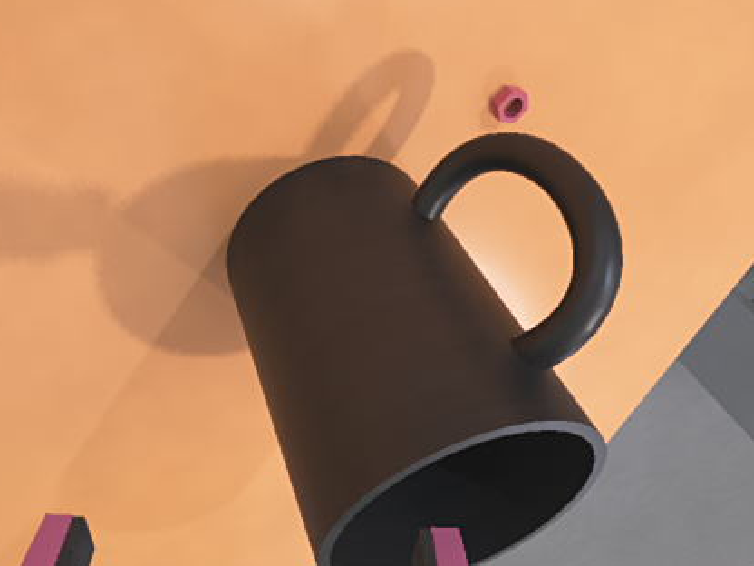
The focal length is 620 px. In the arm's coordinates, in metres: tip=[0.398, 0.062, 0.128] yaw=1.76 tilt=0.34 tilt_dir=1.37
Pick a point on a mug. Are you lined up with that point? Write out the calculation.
Mug: at (417, 358)
Spot straight below the gripper: (178, 233)
Error right in the picture ≈ 0.042 m
Error up in the picture ≈ 0.018 m, after correcting for the viewing angle (in raw pixels, the point is below the landing spot)
Picture right, in the arm's axes = (cos(yaw), sin(yaw)) = (cos(1.76), sin(1.76)) = (-0.188, 0.982)
Picture up, in the arm's axes = (-sin(yaw), cos(yaw)) = (-0.982, -0.188)
Move = error right × picture right + error up × picture up = 0.042 × (-0.188, 0.982) + 0.018 × (-0.982, -0.188) = (-0.026, 0.038) m
Target = tip + move = (0.398, 0.062) + (-0.026, 0.038) = (0.372, 0.100) m
Distance to move = √((-0.026)² + 0.038²) = 0.046 m
Lined up (within 0.02 m)? 0.046 ≥ 0.02, so no
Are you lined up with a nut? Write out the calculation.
Nut: at (513, 109)
Spot straight below the gripper: (178, 233)
Error right in the picture ≈ 0.107 m
Error up in the picture ≈ 0.029 m
Picture right, in the arm's axes = (cos(yaw), sin(yaw)) = (cos(1.76), sin(1.76)) = (-0.188, 0.982)
Picture up, in the arm's axes = (-sin(yaw), cos(yaw)) = (-0.982, -0.188)
Move = error right × picture right + error up × picture up = 0.107 × (-0.188, 0.982) + 0.029 × (-0.982, -0.188) = (-0.049, 0.100) m
Target = tip + move = (0.398, 0.062) + (-0.049, 0.100) = (0.349, 0.162) m
Distance to move = √((-0.049)² + 0.100²) = 0.111 m
Lined up (within 0.02 m)? 0.111 ≥ 0.02, so no
